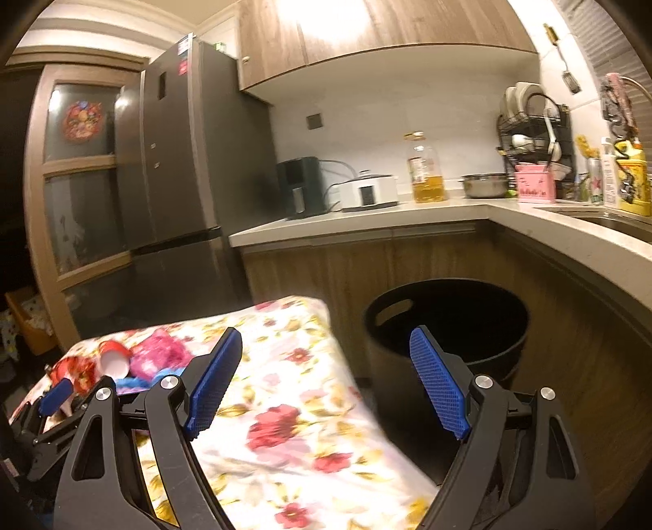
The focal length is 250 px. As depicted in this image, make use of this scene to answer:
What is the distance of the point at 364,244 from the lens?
86.4 centimetres

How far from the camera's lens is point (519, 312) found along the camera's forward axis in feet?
0.840

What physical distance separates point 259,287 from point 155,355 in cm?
77.1

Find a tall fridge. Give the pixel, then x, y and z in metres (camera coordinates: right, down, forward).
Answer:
[179, 163], at (-0.583, -0.416, 0.833)

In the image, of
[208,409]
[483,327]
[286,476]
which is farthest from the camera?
[483,327]

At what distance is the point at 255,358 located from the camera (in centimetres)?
40.2

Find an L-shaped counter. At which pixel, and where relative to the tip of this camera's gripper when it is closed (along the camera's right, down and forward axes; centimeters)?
(367, 220), offset (14.2, -19.0, 69.5)

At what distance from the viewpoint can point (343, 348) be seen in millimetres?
1018

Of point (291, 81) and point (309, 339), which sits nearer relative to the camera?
point (309, 339)

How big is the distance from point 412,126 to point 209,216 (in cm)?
111.5

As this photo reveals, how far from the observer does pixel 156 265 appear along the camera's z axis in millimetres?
1048

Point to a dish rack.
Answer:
(534, 135)

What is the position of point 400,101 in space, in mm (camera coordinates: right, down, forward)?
(421, -909, 1124)

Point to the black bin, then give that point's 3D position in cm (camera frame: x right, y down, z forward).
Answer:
(448, 322), at (21.5, 9.6, 39.0)

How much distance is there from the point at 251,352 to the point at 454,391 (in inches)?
16.33

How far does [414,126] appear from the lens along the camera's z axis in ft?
3.770

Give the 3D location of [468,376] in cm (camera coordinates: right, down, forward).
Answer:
(5.2, 3.9, 7.3)

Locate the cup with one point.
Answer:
(114, 359)

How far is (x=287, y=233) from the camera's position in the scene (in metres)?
0.925

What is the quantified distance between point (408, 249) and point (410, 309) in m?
0.462

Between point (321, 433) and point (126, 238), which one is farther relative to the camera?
point (126, 238)

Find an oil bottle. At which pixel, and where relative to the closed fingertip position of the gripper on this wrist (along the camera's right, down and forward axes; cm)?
(426, 169), offset (46.2, -47.7, 88.7)

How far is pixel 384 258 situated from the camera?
0.857m
